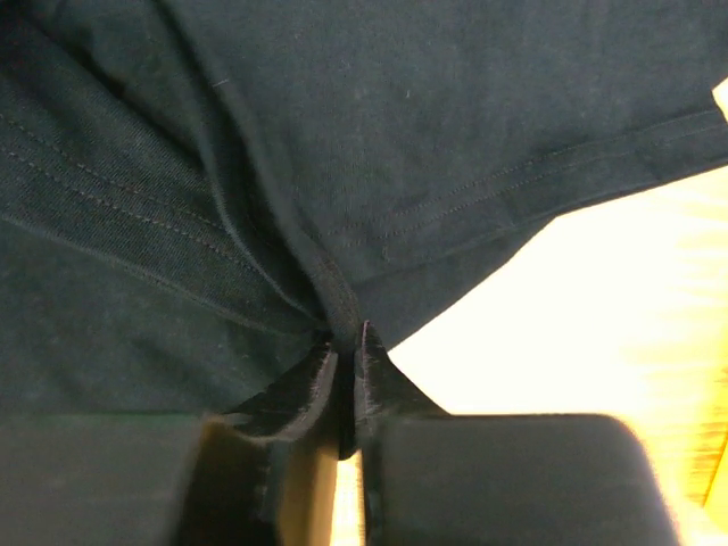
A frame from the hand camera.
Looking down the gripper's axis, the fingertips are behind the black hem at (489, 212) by 1.9 in.
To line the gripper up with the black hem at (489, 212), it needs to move 2.1 in to the right.
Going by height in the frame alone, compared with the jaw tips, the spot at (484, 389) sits lower.
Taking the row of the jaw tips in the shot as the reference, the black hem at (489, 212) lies above it.
